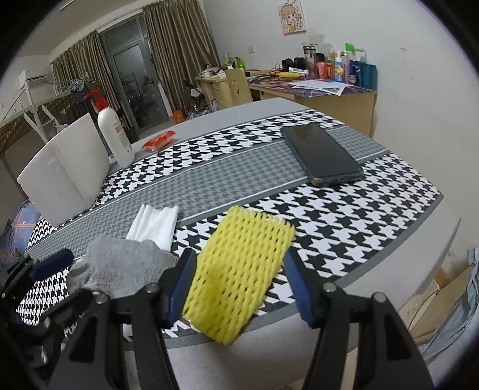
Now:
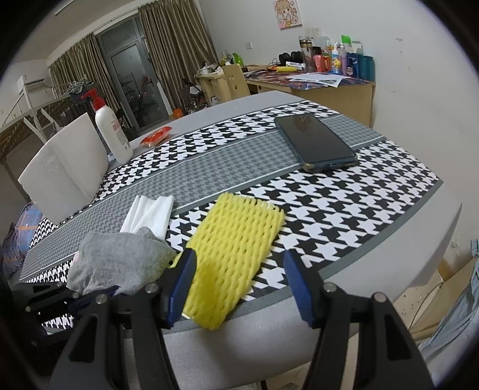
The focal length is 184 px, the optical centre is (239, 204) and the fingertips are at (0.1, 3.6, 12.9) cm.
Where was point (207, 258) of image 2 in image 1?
[219, 273]
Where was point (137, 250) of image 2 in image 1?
[145, 260]
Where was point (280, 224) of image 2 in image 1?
[291, 239]
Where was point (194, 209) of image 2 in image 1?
[202, 220]
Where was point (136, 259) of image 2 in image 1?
[144, 269]
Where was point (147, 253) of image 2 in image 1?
[156, 265]
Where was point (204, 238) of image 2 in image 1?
[216, 252]
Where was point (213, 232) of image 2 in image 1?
[224, 246]
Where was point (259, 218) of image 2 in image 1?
[271, 234]
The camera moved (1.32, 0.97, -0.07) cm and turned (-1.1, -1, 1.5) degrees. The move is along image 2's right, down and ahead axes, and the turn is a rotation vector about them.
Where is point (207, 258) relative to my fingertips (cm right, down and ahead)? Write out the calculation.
In image 1: (219, 273)
Lens distortion: small
Without the rotation = (219, 273) rotated by (1.1, 1, -1.5) degrees = (224, 269)
Shift in x = 224 - 207 = 17 px
Pixels from centre = 224 - 239 = -15 px
Depth = (focal length * move right - pixels from centre * move ahead) / shift = (184 * 1.32 - (-15) * (-0.07)) / 17 = (242.88 - 1.05) / 17 = 241.83 / 17 = 14.2 cm
Right of the camera ~ -2.6 cm
Down from the camera ~ 4.3 cm
From the fingertips = (right, down, depth) - fingertips = (-2.6, 4.3, 14.2) - (0.1, 3.6, 12.9) = (-2.7, 0.7, 1.3) cm
Between the fingers? maybe
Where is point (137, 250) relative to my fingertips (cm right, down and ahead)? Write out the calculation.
In image 1: (145, 260)
Lens distortion: too large to triangulate
Depth ~ 14.2 cm
Right of the camera ~ -9.1 cm
Down from the camera ~ 4.1 cm
From the fingertips = (right, down, depth) - fingertips = (-9.1, 4.1, 14.2) - (0.1, 3.6, 12.9) = (-9.2, 0.5, 1.3) cm
Between the fingers? no
